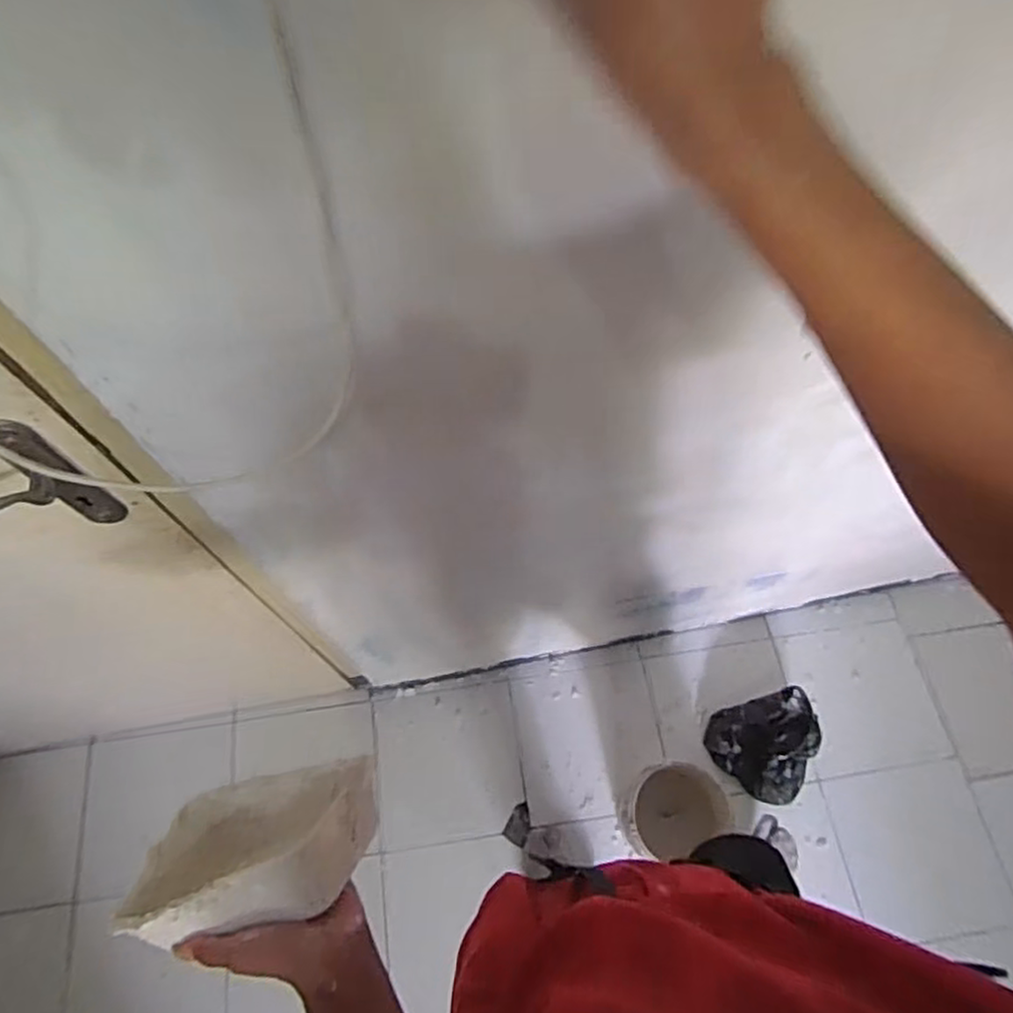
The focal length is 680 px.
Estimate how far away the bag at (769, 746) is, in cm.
139.4
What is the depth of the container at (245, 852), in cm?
51.1
